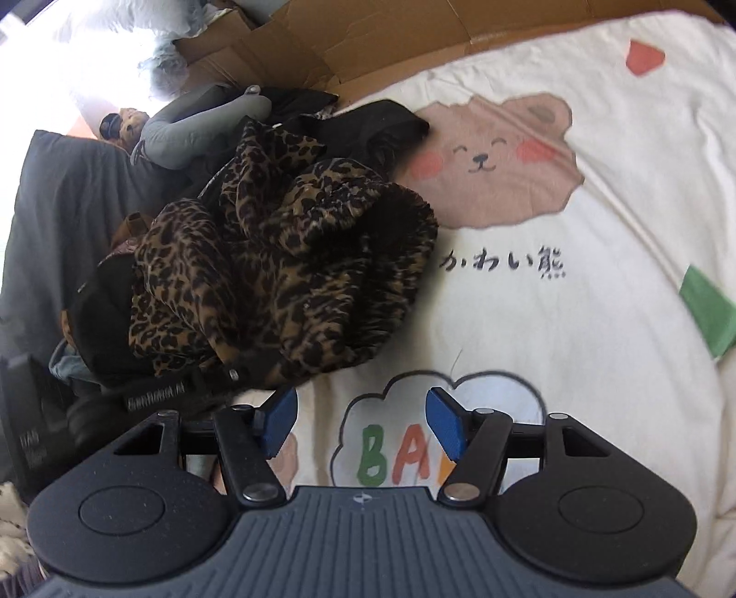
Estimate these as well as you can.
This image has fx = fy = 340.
does point 114,189 sit further than 33 cm away from the lens
Format: JSON
Answer: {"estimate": true}
whether point 602,80 is farther from the viewer than point 352,135
Format: JSON
Answer: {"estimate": false}
Estimate the extra distance from the camera to point 163,210 compared with point 499,428. (Unit: centimetres) Format: JSON
Answer: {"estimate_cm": 34.7}
the depth at point 194,479, in centimetres? Format: JSON
Answer: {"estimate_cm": 5.8}
How far off is point 125,97 from whoever took this picture, in centimetres? Format: JSON
Answer: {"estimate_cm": 55.4}
Quick check: how far is point 602,80 from point 125,97, in centimetres? Format: JSON
Answer: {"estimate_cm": 93.7}
Between point 499,428 and point 114,189, what's the distance, in centimetres? Format: JSON
Answer: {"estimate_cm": 74.5}
